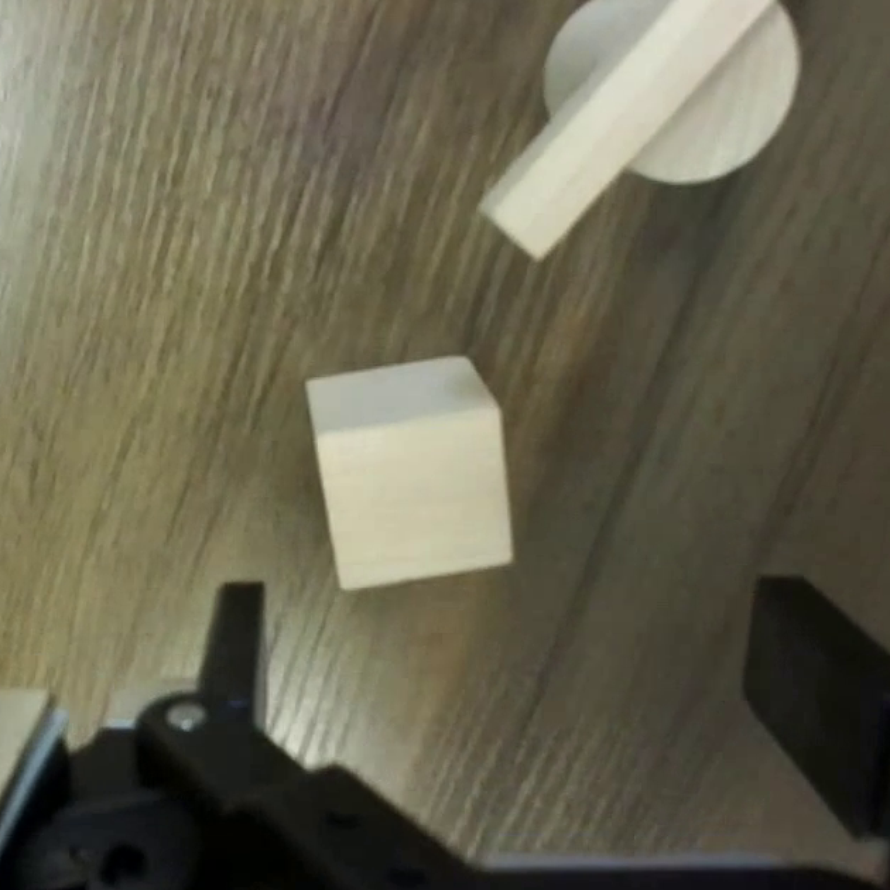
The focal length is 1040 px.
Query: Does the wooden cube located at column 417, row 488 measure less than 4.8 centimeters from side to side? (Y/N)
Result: Y.
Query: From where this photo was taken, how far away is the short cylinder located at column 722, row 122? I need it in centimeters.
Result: 14.5 centimeters.
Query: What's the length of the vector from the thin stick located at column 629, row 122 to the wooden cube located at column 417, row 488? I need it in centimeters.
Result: 6.3 centimeters.
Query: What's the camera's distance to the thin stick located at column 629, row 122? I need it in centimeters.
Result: 13.7 centimeters.
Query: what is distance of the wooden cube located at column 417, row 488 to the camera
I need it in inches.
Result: 6.7 inches.
